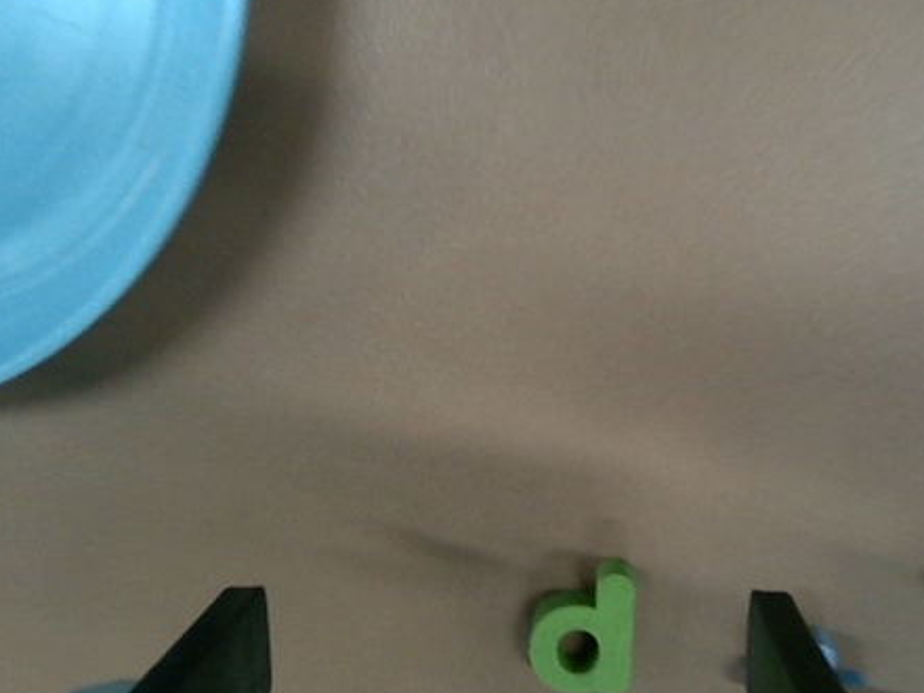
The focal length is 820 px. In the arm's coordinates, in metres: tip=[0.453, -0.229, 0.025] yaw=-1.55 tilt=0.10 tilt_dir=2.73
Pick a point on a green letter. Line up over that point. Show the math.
Green letter: at (591, 620)
Where the gripper would land: (521, 565)
Offset right in the picture: about 0.017 m
Offset up in the picture: about -0.010 m
Picture right, in the arm's axes = (cos(yaw), sin(yaw)) = (cos(-1.55), sin(-1.55)) = (0.021, -1.000)
Picture up, in the arm's axes = (-sin(yaw), cos(yaw)) = (1.000, 0.021)
Move = offset right * picture right + offset up * picture up = 0.017 * (0.021, -1.000) + (-0.010) * (1.000, 0.021) = (-0.010, -0.017) m
New position = tip + move = (0.453, -0.229) + (-0.010, -0.017) = (0.443, -0.246) m
Length of the move = sqrt((-0.010)^2 + (-0.017)^2) = 0.01972 m
Lined up before the move (within 0.02 m)? 0.01972 < 0.02, so yes
